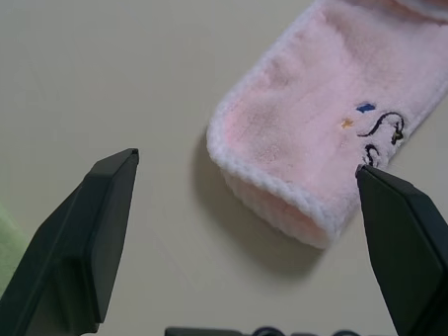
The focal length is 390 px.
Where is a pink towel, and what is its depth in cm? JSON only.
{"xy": [343, 88], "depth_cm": 24.6}
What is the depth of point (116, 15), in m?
0.295
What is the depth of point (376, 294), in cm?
20.7
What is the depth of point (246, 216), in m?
0.227
